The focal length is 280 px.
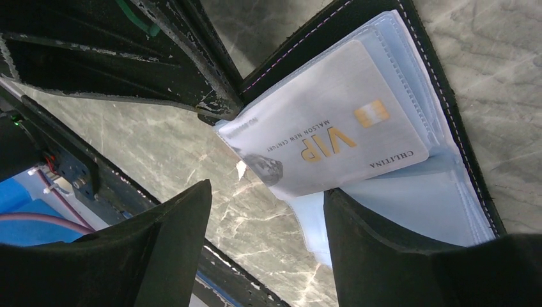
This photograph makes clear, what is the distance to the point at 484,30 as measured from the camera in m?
0.095

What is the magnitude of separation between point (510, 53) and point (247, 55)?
11.0cm

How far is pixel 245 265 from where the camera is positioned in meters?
0.257

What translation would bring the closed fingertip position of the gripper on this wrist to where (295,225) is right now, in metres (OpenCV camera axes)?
(0.019, 0.033, 0.046)

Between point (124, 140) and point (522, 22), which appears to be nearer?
point (522, 22)

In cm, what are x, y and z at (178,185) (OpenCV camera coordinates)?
(-8.6, 2.9, 24.4)

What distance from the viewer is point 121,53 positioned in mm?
96

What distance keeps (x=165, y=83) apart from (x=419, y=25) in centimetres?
9.9

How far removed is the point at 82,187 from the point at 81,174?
0.027 metres

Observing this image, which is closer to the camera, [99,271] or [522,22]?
[99,271]

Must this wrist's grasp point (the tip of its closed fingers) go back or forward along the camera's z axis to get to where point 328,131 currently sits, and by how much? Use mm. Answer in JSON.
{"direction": "back", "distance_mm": 38}

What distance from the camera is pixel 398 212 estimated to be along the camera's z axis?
0.125 meters

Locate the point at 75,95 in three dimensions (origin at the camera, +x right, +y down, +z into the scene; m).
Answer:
(-0.076, -0.021, 0.104)

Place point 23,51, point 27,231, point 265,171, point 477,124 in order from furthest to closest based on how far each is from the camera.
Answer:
point 27,231 > point 265,171 > point 477,124 > point 23,51

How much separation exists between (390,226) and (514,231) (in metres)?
0.083

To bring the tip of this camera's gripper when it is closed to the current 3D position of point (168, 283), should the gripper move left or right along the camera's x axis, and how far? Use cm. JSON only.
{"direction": "left", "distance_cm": 3.0}

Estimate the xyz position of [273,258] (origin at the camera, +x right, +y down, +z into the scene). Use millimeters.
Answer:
(-2, 87, 229)

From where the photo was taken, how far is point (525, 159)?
0.356 ft

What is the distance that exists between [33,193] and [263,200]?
1.556 feet

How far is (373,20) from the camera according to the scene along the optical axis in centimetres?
8.6

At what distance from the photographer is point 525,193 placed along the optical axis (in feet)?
0.376

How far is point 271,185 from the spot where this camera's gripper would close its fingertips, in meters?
0.004

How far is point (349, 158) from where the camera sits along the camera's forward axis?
11.6 centimetres

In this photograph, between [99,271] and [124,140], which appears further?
[124,140]

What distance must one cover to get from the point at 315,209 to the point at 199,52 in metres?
0.102

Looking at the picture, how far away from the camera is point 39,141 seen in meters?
0.309

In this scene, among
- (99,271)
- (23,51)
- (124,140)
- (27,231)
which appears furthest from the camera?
(27,231)
